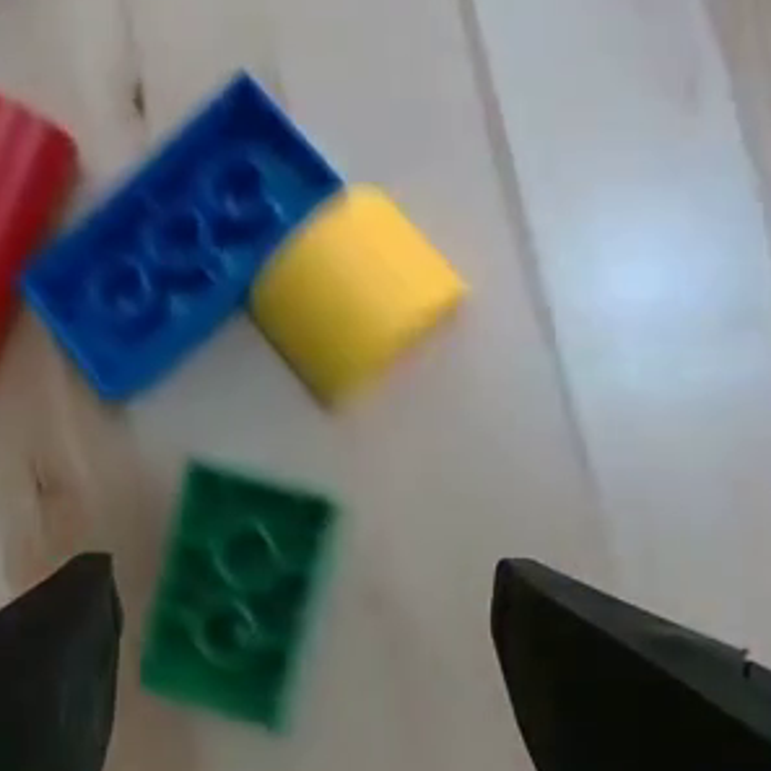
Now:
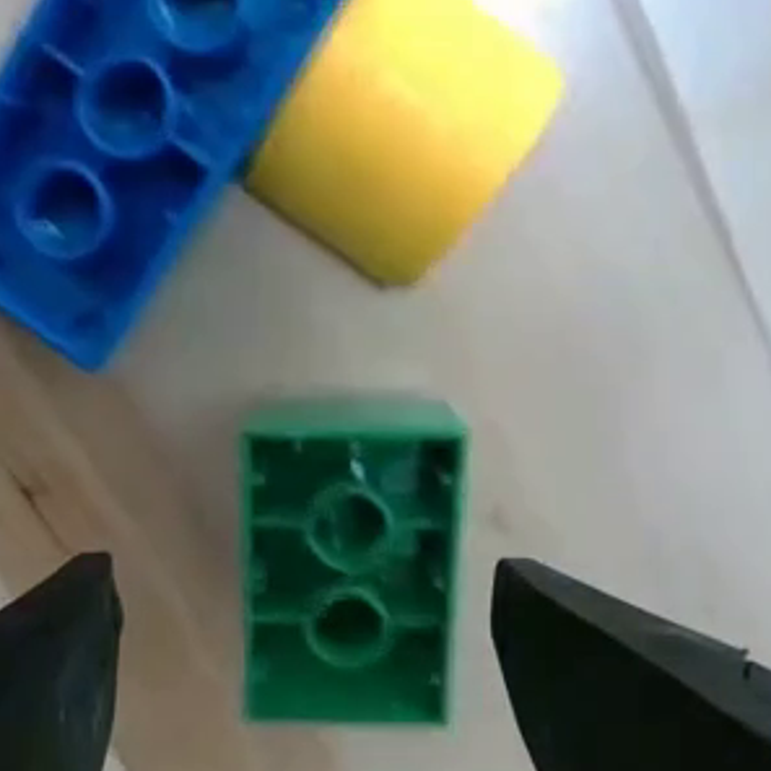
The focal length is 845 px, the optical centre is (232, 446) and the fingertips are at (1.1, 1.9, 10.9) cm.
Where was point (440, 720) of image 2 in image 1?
[271, 726]
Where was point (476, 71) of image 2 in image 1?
[398, 265]
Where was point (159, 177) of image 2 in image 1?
[187, 288]
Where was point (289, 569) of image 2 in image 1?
[194, 577]
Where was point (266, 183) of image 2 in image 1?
[258, 311]
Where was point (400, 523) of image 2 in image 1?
[279, 561]
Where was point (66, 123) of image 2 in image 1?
[137, 238]
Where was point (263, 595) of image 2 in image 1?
[172, 591]
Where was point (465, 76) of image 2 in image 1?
[391, 267]
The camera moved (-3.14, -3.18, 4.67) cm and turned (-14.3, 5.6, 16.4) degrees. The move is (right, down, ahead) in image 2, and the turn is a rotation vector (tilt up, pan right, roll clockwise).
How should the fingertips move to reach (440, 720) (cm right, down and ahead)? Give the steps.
In image 1: (271, 726)
Lens distortion: small
Corrected for the turn = (271, 726) rotated by (14.3, -5.6, -16.4) degrees = (234, 498)
Shift in y = 498 - 720 = -222 px
Pixels from centre = 498 - 446 = 52 px
Depth = (focal length * move down - pixels from centre * move ahead) / shift = (845 * (-3.18) - 52 * 4.67) / (-222) = (-2687.1 - 242.84) / (-222) = -2929.94 / (-222) = 13.2 cm
Right of the camera = (x - centre x) * depth / focal length = (440 - 232) * 13.2 / 845 = 3.2 cm
Down from the camera = (y - centre y) * depth / focal length = (720 - 446) * 13.2 / 845 = 4.3 cm
Offset = (right, down, depth) - fingertips = (3.2, 4.3, 13.2) - (1.1, 1.9, 10.9) = (2.1, 2.4, 2.3) cm
Would the fingertips close on that exact spot? no
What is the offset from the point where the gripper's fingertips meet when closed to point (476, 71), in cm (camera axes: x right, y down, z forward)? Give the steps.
In image 1: (398, 265)
Lens distortion: small
Corrected for the turn = (398, 265) rotated by (14.3, -5.6, -16.4) degrees = (232, 1)
Shift in x = 232 - 476 = -244 px
Pixels from centre = 232 - 232 = 0 px
Depth = (focal length * move right - pixels from centre * move ahead) / shift = (845 * (-3.14) - 0 * 4.67) / (-244) = (-2653.3 - 0) / (-244) = -2653.3 / (-244) = 10.9 cm
Right of the camera = (x - centre x) * depth / focal length = (476 - 232) * 10.9 / 845 = 3.1 cm
Down from the camera = (y - centre y) * depth / focal length = (71 - 446) * 10.9 / 845 = -4.8 cm
Offset = (right, down, depth) - fingertips = (3.1, -4.8, 10.9) - (1.1, 1.9, 10.9) = (2.0, -6.7, 0.0) cm
Would the fingertips close on that exact spot? no
